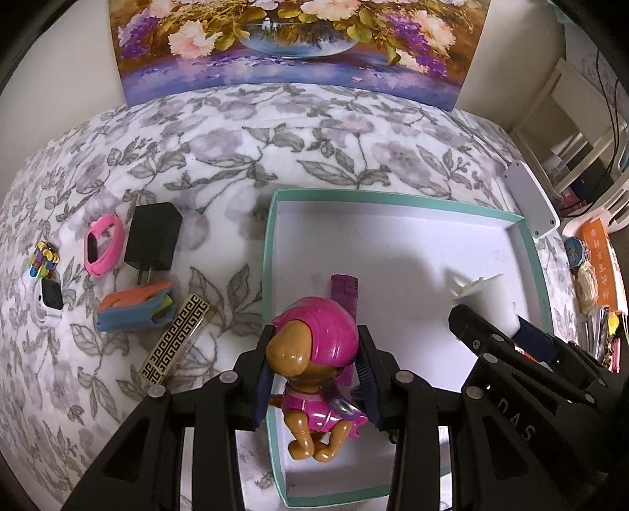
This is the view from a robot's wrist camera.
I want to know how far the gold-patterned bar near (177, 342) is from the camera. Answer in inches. 5.8 in, roughly.
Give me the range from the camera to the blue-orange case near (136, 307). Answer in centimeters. That's 13.3 cm.
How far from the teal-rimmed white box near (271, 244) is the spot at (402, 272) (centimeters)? My estimate is 11.0 cm.
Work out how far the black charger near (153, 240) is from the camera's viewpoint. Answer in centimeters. The depth is 16.0 cm.
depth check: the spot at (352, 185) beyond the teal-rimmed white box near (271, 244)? yes
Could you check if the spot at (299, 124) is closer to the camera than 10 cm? no
